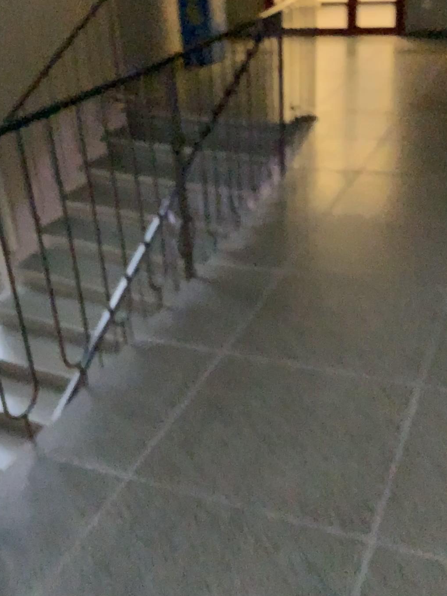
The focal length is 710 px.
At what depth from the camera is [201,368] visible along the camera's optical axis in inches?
96.6

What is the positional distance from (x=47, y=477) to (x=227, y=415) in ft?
1.88

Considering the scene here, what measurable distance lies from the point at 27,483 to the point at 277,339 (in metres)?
1.02

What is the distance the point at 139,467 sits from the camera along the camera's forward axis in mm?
2026

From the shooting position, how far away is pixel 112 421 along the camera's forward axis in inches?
88.0

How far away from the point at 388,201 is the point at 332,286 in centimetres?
102

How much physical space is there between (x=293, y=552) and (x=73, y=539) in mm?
559

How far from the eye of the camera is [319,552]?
5.60ft

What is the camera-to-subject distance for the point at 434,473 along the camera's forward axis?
192 centimetres

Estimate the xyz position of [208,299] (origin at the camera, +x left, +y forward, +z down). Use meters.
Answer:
(0.06, 2.88, 0.01)

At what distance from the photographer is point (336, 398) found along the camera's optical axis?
2.25 meters

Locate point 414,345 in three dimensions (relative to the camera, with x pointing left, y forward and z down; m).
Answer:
(-0.67, 2.49, 0.17)

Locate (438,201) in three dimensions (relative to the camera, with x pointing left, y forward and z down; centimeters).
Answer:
(-111, 368, -50)

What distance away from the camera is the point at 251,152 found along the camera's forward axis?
4055 millimetres

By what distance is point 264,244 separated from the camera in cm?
335

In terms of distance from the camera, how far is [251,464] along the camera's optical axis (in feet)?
6.58
